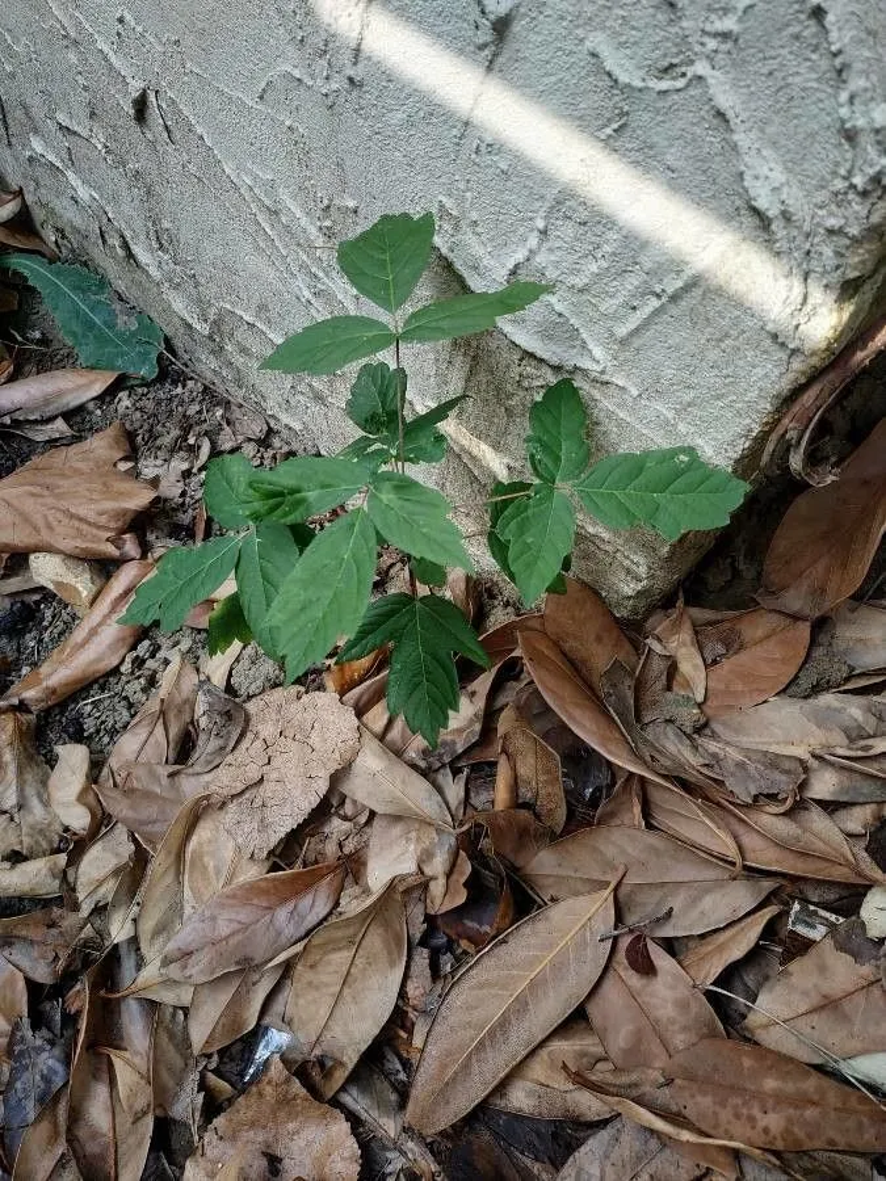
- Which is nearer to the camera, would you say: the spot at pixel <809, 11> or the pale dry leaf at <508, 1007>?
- In the depth comparison of the spot at pixel <809, 11> and the pale dry leaf at <508, 1007>, the closer one is the spot at pixel <809, 11>.
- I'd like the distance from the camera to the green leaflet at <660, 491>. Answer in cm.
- Relative to the camera, the green leaflet at <660, 491> sits at a depth of 41.5 cm.
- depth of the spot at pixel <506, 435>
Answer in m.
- The z-distance from the camera to the spot at pixel <506, 435> is 0.497 m.
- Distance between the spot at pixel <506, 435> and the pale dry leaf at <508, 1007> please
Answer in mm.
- Straight-line distance, the spot at pixel <506, 435> to the pale dry leaf at <508, 1007>: 235 mm.
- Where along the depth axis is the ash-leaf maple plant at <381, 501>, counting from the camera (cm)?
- The ash-leaf maple plant at <381, 501> is at a depth of 40.0 cm.
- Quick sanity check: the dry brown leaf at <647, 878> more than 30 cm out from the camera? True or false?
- True.
